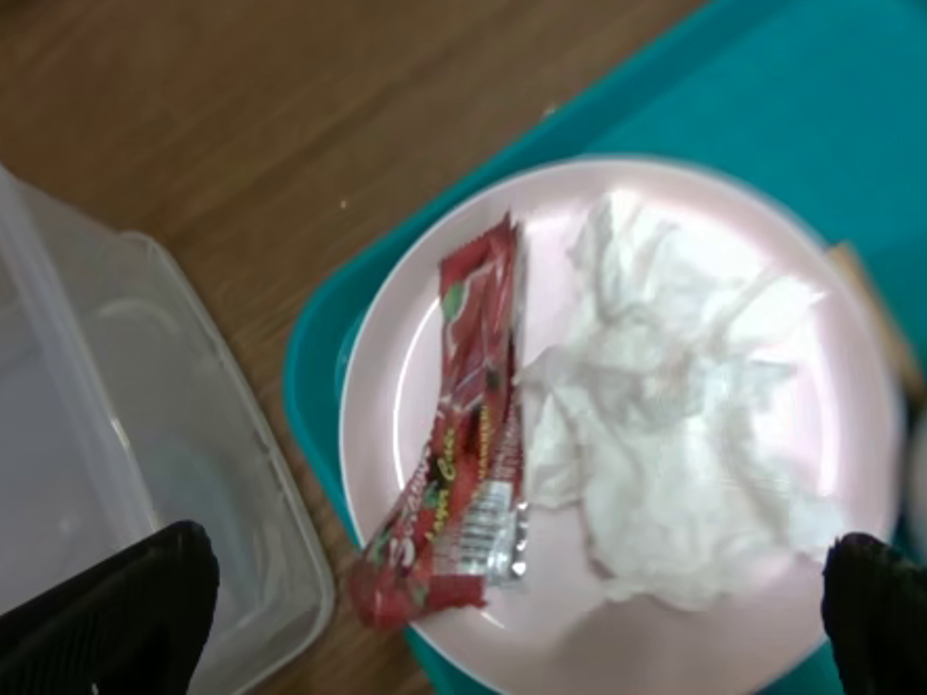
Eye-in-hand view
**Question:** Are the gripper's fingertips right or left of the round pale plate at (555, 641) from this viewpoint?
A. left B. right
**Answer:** A

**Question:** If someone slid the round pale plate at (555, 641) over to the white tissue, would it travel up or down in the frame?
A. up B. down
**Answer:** A

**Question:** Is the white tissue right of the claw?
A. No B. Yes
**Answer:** B

